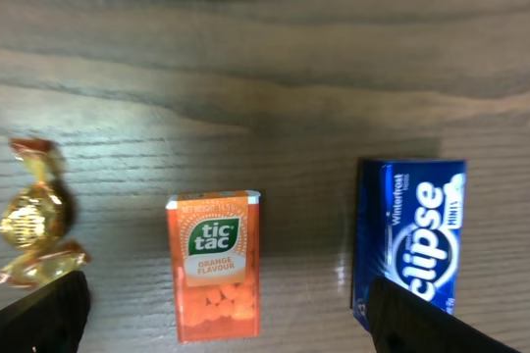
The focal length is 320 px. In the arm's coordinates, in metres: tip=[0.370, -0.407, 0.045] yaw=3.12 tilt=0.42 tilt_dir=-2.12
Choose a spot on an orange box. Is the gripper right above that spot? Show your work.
Orange box: at (215, 264)
Going straight down, the gripper lands at: (208, 256)
Offset right in the image ≈ 0.003 m
Offset up in the image ≈ -0.004 m
Image right, in the arm's axes = (cos(yaw), sin(yaw)) = (cos(3.12), sin(3.12)) = (-1.000, 0.022)
Image up, in the arm's axes = (-sin(yaw), cos(yaw)) = (-0.022, -1.000)
Move = offset right × image right + offset up × image up = 0.003 × (-1.000, 0.022) + (-0.004) × (-0.022, -1.000) = (-0.003, 0.004) m
Target = tip + move = (0.370, -0.407) + (-0.003, 0.004) = (0.367, -0.403) m
Distance to move = √((-0.003)² + 0.004²) = 0.005 m
Lined up (within 0.02 m)? 0.005 < 0.02, so yes
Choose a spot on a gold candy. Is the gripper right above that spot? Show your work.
Gold candy: at (37, 213)
Going straight down, the gripper lands at: (208, 256)
Offset right in the image ≈ -0.067 m
Offset up in the image ≈ 0.018 m
Image right, in the arm's axes = (cos(yaw), sin(yaw)) = (cos(3.12), sin(3.12)) = (-1.000, 0.022)
Image up, in the arm's axes = (-sin(yaw), cos(yaw)) = (-0.022, -1.000)
Move = offset right × image right + offset up × image up = -0.067 × (-1.000, 0.022) + 0.018 × (-0.022, -1.000) = (0.067, -0.019) m
Target = tip + move = (0.370, -0.407) + (0.067, -0.019) = (0.437, -0.426) m
Distance to move = √(0.067² + (-0.019)²) = 0.070 m
Lined up (within 0.02 m)? 0.070 ≥ 0.02, so no
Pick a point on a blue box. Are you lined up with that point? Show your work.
Blue box: at (414, 244)
Going straight down, the gripper lands at: (208, 256)
Offset right in the image ≈ 0.083 m
Offset up in the image ≈ 0.005 m
Image right, in the arm's axes = (cos(yaw), sin(yaw)) = (cos(3.12), sin(3.12)) = (-1.000, 0.022)
Image up, in the arm's axes = (-sin(yaw), cos(yaw)) = (-0.022, -1.000)
Move = offset right × image right + offset up × image up = 0.083 × (-1.000, 0.022) + 0.005 × (-0.022, -1.000) = (-0.083, -0.003) m
Target = tip + move = (0.370, -0.407) + (-0.083, -0.003) = (0.287, -0.410) m
Distance to move = √((-0.083)² + (-0.003)²) = 0.083 m
Lined up (within 0.02 m)? 0.083 ≥ 0.02, so no
